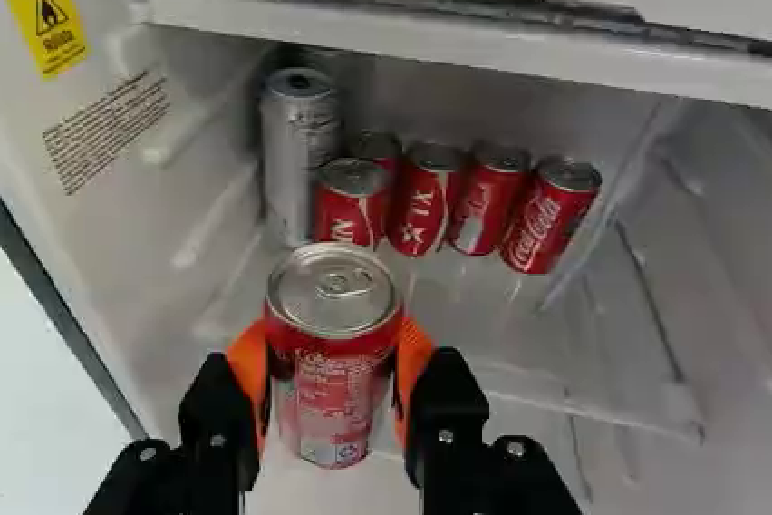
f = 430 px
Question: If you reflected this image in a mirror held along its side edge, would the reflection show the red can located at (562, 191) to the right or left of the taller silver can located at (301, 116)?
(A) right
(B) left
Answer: (B) left

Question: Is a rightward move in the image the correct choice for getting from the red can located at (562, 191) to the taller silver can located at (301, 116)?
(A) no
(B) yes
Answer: (A) no

